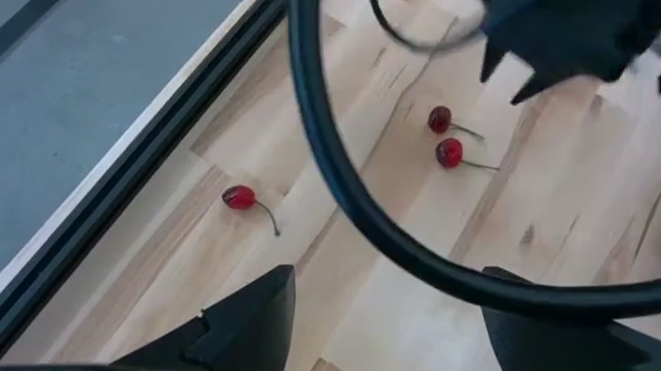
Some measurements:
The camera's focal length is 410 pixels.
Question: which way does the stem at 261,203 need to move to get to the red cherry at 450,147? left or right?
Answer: right

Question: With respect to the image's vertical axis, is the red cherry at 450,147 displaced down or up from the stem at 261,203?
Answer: up

